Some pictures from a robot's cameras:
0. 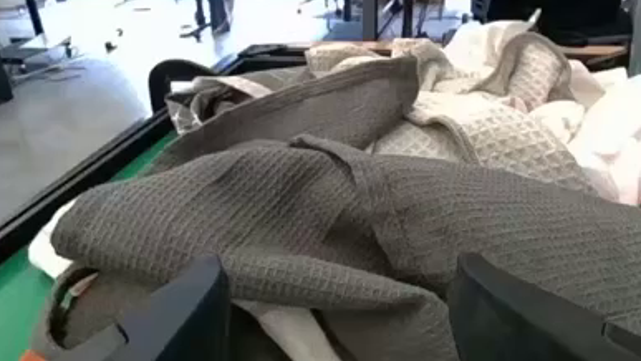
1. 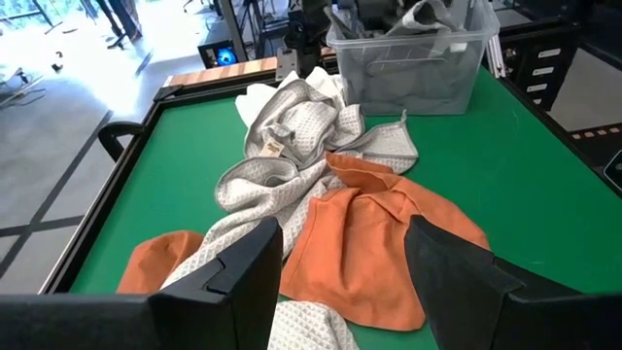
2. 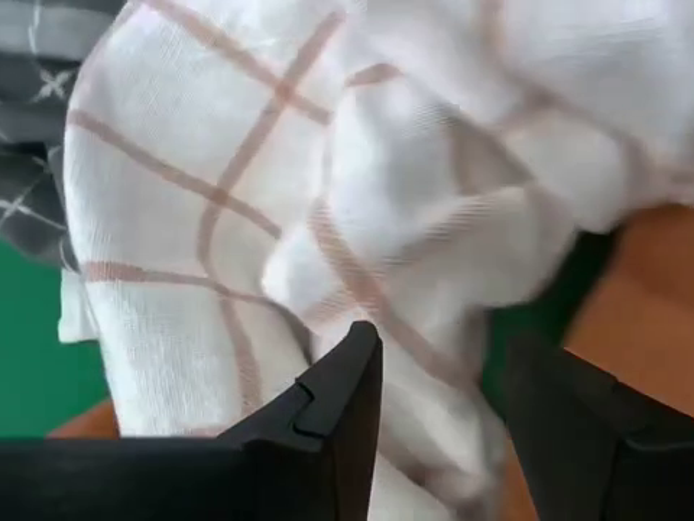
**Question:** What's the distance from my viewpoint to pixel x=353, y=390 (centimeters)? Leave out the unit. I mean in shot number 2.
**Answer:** 7

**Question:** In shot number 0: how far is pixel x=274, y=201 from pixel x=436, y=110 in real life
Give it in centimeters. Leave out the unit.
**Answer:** 15

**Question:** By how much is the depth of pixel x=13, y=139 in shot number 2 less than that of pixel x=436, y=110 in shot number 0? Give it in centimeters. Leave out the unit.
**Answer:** 11

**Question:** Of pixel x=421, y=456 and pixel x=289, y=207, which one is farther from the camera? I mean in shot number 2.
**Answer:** pixel x=289, y=207

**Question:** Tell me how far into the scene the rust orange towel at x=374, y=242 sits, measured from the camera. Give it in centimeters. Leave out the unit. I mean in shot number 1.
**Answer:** 34

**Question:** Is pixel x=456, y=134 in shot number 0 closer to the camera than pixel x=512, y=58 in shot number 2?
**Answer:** no

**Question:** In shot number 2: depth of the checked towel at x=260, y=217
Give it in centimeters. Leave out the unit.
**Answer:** 20

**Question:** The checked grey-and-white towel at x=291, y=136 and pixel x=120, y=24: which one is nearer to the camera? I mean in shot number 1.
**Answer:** checked grey-and-white towel at x=291, y=136

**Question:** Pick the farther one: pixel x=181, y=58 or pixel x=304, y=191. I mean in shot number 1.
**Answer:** pixel x=181, y=58

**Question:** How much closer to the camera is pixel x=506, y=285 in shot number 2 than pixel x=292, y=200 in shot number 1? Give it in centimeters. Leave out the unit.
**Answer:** 28

